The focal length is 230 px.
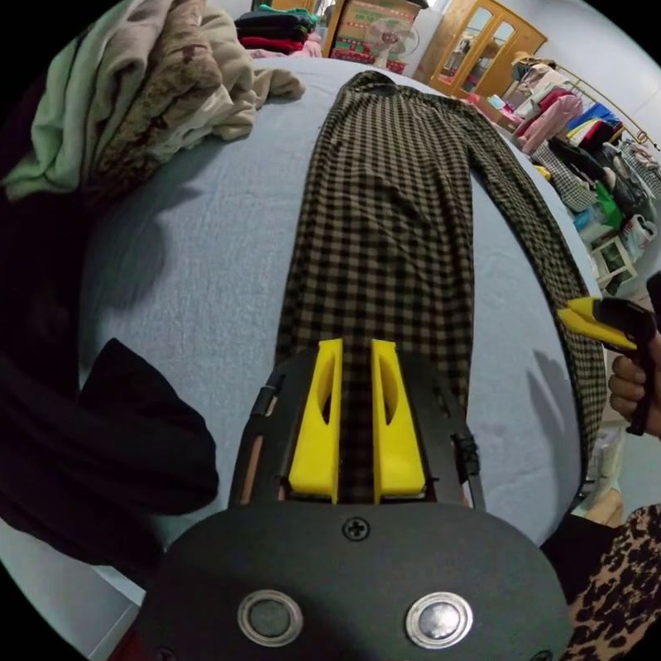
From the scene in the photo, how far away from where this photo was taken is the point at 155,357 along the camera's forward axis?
6.39 inches

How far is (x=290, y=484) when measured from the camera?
0.199ft

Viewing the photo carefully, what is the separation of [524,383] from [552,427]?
0.285 feet

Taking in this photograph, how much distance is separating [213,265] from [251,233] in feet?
0.153

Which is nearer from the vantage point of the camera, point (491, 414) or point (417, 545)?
point (417, 545)

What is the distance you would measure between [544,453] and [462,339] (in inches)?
8.00

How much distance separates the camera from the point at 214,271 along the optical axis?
0.192 meters

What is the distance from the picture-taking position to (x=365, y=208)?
23.3 cm

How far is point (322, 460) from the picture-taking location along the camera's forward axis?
0.216 feet

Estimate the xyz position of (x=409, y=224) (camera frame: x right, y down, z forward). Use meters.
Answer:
(0.086, -0.121, 0.239)

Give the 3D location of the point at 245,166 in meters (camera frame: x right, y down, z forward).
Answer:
(-0.107, -0.199, 0.237)

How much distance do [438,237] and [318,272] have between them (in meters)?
0.150

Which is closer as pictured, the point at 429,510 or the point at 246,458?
the point at 429,510

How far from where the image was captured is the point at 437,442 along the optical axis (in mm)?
67

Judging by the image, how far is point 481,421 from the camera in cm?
18.4

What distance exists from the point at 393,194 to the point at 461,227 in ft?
0.285

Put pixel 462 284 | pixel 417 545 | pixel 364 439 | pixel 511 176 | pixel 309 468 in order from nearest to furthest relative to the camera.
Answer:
pixel 417 545
pixel 309 468
pixel 364 439
pixel 462 284
pixel 511 176

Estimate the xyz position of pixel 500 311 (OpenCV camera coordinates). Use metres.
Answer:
(0.199, -0.026, 0.228)

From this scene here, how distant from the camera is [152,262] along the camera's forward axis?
7.33 inches

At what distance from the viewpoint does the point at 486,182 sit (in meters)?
0.307

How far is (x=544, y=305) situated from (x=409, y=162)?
29.2cm

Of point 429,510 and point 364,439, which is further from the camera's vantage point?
point 364,439

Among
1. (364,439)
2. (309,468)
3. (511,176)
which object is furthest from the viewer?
(511,176)
